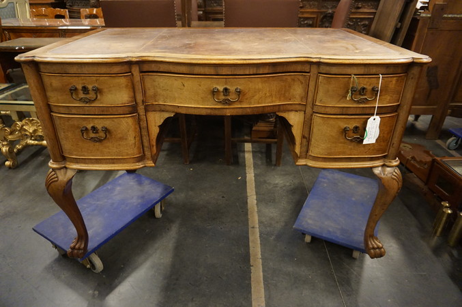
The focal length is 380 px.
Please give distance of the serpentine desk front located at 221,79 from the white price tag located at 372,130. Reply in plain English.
About 1.8 feet, straight-line.
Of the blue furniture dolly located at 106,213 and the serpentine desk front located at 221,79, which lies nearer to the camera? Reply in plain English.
The serpentine desk front is closest.
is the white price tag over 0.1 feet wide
Yes
